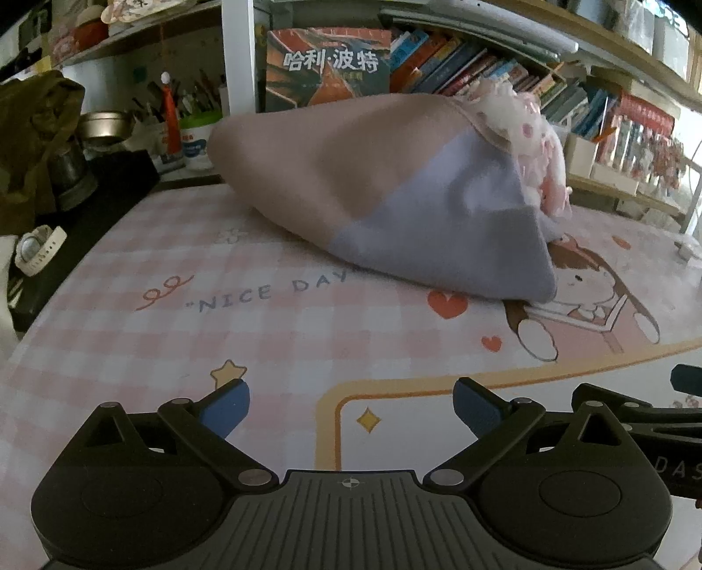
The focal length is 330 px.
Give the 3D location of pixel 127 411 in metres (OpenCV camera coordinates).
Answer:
(-0.152, 0.074, 0.174)

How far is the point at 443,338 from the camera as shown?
0.230 metres

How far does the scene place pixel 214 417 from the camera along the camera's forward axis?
3.96 inches

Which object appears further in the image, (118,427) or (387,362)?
(387,362)

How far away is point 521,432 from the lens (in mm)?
72

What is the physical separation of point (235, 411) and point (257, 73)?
0.431 meters

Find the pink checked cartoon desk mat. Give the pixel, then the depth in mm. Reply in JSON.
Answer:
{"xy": [219, 333], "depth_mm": 231}

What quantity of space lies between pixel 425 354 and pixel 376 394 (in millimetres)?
47

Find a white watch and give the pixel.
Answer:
(40, 249)

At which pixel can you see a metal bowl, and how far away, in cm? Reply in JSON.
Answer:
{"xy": [105, 125], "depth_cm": 38.5}

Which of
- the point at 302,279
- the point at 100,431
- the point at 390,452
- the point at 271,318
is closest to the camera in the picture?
the point at 100,431

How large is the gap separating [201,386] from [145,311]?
0.107 m

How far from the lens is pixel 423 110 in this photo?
0.324 meters

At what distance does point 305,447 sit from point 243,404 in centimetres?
6.2

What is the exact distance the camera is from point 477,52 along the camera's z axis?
371mm

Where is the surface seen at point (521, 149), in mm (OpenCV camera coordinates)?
(208, -187, 333)

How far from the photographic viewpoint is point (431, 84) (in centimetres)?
41.7

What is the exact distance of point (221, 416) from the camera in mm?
106

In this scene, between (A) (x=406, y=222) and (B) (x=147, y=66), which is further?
(B) (x=147, y=66)

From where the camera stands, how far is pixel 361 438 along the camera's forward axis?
0.174 metres
